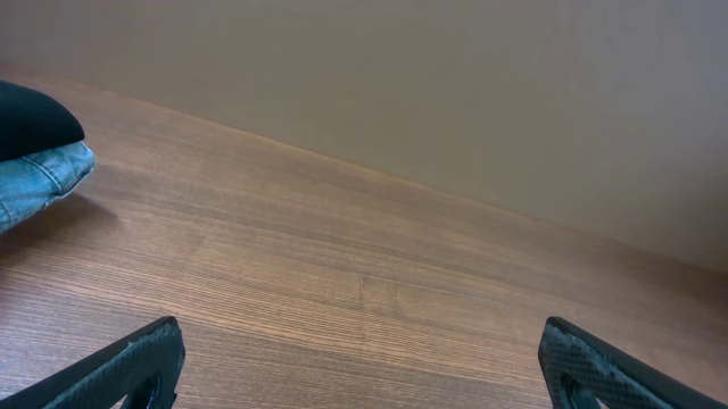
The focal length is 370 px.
- how far left or right do the fingers have to go to be in line with the black garment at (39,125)
Report lengths in inches. Reply in plain English.
- Something like 9.4 inches to the left.
- What forward advance puts the fingertips level with the black garment (inches)? Reply in plain English.
- 7.7 inches or so.
- Please tell me how far I should go up or down in the end effector's frame to center on the black garment. Report lengths in inches. Reply in plain English.
- That's 0.3 inches up, gripper frame.
